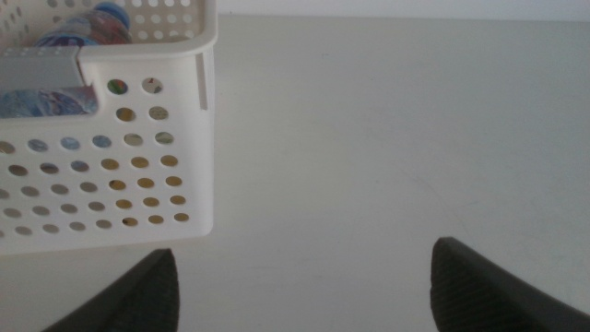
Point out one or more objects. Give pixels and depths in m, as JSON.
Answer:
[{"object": "bin", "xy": [138, 175], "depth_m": 0.240}]

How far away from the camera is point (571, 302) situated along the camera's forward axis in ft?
0.798

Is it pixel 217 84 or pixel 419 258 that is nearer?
pixel 419 258

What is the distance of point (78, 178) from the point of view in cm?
23.5

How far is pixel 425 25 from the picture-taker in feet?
1.887

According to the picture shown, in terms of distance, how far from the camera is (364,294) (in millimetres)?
242

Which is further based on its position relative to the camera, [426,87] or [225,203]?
[426,87]

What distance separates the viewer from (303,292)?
0.790 ft

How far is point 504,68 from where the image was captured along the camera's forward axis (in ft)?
1.575

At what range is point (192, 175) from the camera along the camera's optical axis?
0.243m

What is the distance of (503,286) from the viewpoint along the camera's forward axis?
8.7 centimetres

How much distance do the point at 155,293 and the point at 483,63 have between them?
1.599 ft

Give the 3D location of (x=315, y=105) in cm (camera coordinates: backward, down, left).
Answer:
(-40.1, -5.8, -2.0)

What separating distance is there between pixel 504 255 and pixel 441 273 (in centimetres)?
18.5

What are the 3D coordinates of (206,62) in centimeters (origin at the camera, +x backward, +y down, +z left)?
(-20.8, -5.1, 4.4)

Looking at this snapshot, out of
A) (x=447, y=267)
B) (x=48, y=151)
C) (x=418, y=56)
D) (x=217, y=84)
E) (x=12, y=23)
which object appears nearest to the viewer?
(x=447, y=267)

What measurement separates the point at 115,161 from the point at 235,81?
218mm

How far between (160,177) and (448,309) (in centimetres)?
18.1
